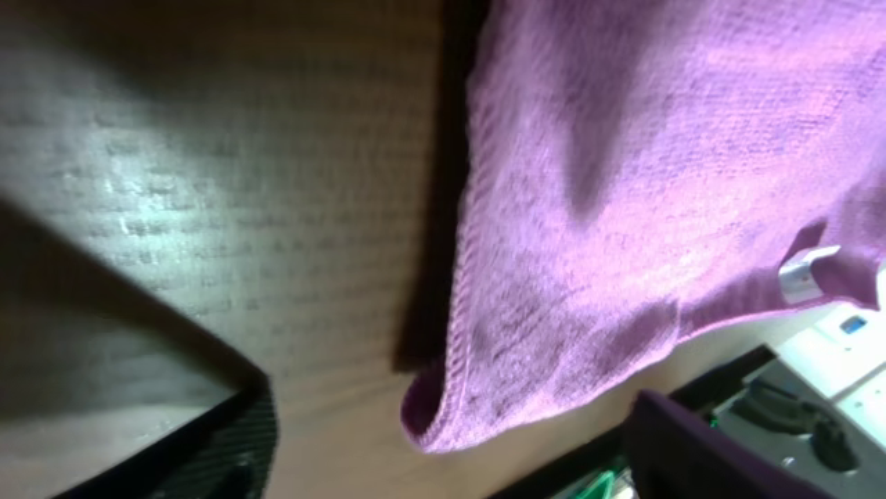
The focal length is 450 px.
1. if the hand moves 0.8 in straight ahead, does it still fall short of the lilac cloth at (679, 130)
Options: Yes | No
Yes
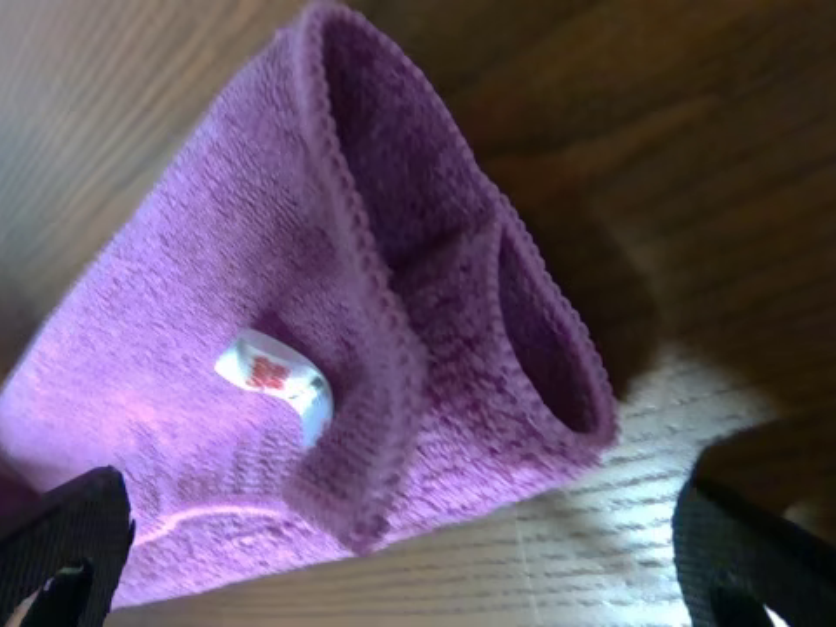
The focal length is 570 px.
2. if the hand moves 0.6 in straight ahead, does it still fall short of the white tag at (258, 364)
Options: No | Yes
Yes
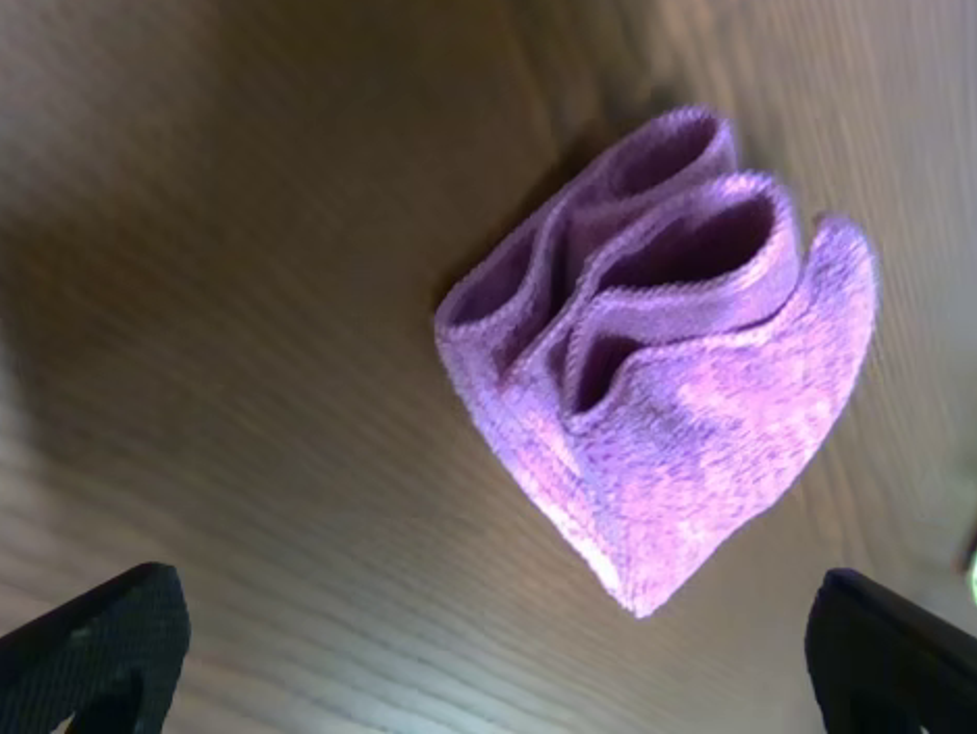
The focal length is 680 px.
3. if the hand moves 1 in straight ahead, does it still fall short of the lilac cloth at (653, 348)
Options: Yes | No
Yes
